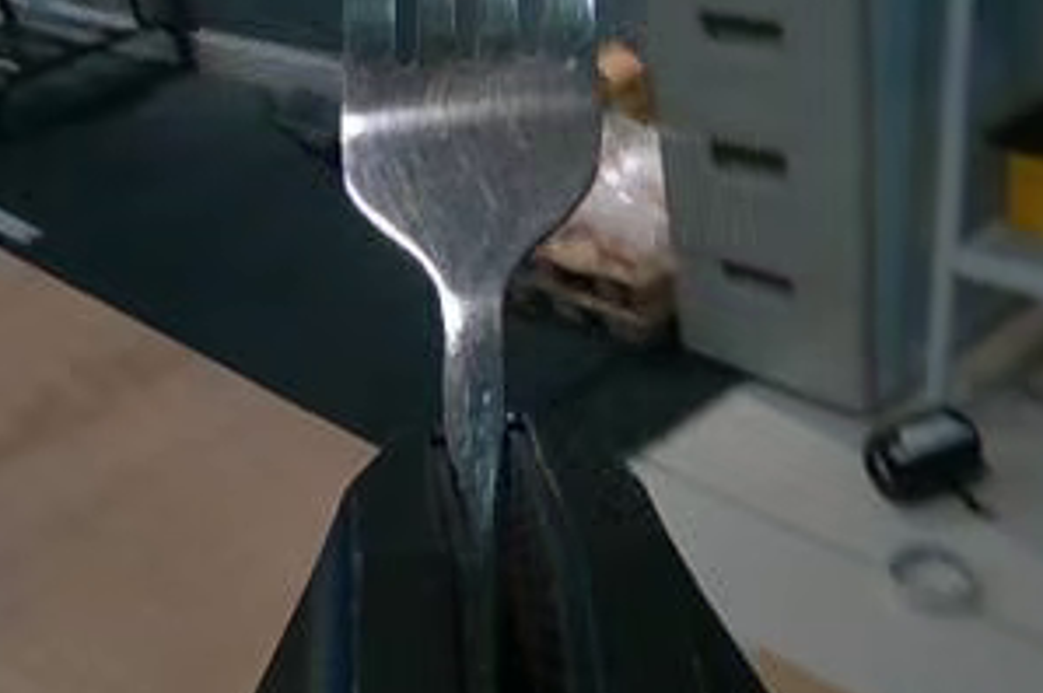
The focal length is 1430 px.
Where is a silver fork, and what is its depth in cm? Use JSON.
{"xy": [470, 127], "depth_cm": 12.5}
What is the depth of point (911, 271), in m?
1.43
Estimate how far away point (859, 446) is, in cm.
146.0
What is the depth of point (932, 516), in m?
1.34
